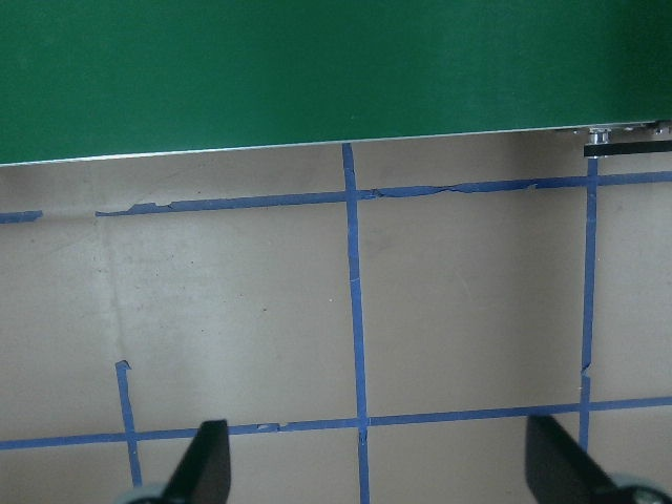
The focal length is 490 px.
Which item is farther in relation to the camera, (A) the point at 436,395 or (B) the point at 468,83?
(A) the point at 436,395

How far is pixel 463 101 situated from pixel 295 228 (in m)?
0.202

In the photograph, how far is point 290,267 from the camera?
501 mm

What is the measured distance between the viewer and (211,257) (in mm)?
498

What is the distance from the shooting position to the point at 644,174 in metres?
0.492

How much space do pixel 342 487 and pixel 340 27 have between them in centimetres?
47.2

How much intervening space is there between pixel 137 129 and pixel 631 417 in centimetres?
58.5

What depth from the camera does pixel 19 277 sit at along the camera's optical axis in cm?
49.8

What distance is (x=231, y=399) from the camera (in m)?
0.525

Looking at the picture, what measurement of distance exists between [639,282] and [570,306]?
7.6 cm

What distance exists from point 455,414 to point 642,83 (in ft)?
1.203

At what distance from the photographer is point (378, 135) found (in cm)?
40.3

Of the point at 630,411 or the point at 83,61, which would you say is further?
the point at 630,411

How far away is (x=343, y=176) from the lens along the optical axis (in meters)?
0.486

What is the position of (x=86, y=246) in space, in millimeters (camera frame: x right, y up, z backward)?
(-258, 5, -493)

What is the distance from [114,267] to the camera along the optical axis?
0.498 metres

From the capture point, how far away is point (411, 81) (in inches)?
15.59

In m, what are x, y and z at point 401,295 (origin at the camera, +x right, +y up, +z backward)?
(0.064, -0.046, -0.509)

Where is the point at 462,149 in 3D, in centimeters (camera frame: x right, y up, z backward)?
(12.2, 10.1, -48.4)

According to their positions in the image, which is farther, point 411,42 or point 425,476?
point 425,476

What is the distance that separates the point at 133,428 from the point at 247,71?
39.5 cm
